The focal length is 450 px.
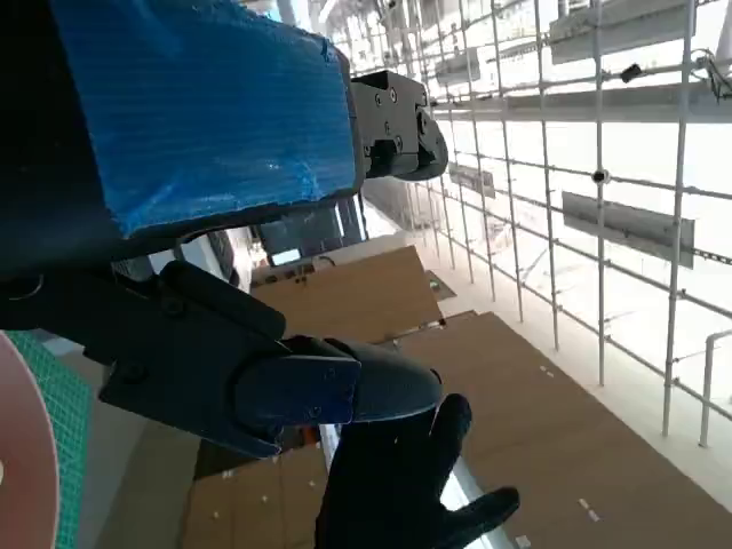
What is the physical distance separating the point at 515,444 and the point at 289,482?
118.7 cm

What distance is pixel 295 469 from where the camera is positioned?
2419 millimetres

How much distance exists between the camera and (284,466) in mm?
2443

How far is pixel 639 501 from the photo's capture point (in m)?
1.916

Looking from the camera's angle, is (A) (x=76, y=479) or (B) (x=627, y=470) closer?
(A) (x=76, y=479)

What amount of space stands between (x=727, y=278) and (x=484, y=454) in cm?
154.9

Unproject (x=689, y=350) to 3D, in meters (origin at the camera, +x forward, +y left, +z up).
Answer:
(2.554, -1.868, -0.420)

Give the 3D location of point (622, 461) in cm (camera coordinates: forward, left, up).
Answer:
(210.1, -122.2, -87.1)

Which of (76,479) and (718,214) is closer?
(76,479)

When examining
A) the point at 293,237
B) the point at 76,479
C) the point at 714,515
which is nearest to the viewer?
the point at 76,479

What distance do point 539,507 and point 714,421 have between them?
1231mm

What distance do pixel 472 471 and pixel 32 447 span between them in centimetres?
221.3

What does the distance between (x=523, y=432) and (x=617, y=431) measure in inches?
18.06

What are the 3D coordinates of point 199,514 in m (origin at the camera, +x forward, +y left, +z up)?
(2.260, 0.838, -1.203)

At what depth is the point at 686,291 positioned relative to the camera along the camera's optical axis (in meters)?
2.512

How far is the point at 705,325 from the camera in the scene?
8.010 ft

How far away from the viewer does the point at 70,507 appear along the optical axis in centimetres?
41.8

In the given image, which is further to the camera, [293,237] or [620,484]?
[620,484]

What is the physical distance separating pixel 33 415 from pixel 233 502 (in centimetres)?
232.9

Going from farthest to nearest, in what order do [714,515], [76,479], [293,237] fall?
[714,515]
[293,237]
[76,479]

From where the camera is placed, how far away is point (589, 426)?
2.312 metres

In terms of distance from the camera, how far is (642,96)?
2432mm

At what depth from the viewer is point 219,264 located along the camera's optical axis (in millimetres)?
1130
